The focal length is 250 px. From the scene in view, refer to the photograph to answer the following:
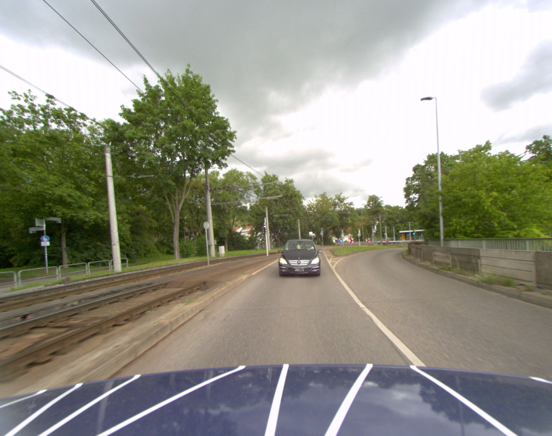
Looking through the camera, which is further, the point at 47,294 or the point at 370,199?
the point at 370,199

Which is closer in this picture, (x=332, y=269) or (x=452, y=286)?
(x=452, y=286)

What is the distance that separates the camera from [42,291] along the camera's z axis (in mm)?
10389

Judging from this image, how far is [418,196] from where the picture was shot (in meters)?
26.8

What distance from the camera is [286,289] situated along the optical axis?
8624 mm

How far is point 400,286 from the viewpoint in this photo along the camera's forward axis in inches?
337

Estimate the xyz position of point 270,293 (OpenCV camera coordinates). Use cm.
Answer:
(-15, 243, 777)

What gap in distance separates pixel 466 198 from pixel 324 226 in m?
54.2

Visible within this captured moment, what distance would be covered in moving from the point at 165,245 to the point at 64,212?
1639 cm

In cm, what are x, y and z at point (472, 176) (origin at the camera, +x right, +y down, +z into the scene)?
(1126, -232, 1389)

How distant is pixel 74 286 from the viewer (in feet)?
37.6

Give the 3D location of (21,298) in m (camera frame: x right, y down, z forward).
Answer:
(-9.47, 3.04, 9.45)

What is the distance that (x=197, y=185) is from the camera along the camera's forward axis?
3586 cm

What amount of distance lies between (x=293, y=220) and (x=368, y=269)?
30.4 m

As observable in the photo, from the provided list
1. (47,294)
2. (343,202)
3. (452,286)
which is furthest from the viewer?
(343,202)

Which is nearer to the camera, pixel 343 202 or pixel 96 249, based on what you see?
pixel 96 249

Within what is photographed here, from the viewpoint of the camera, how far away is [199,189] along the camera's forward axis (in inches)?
1376

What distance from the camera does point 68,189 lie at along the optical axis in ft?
60.7

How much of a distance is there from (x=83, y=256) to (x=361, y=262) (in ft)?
72.7

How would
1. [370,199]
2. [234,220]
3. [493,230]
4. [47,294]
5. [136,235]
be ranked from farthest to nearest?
[370,199] → [234,220] → [136,235] → [493,230] → [47,294]

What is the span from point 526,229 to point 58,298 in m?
21.0

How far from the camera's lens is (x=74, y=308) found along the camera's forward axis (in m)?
6.21

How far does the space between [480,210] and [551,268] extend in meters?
9.48
